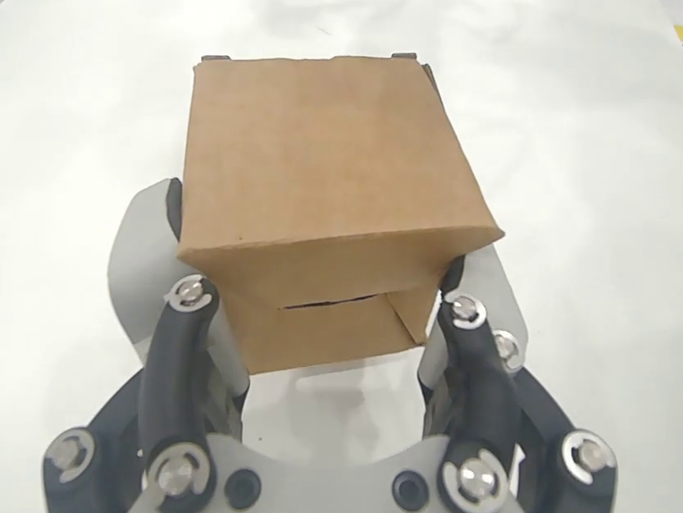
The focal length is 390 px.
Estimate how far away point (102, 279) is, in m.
0.195
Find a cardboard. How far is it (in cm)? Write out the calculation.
Pixel: (330, 189)
Edges: (183, 216), (489, 212)
Size in the image = sqrt((489 - 183)^2 + (216 - 212)^2) = 306 px
Physical size: about 7.6 cm
Depth = focal length * physical size / size in the image = 390 * 7.6 / 306 = 9.7 cm
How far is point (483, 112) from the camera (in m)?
0.268
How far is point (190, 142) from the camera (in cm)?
11.4
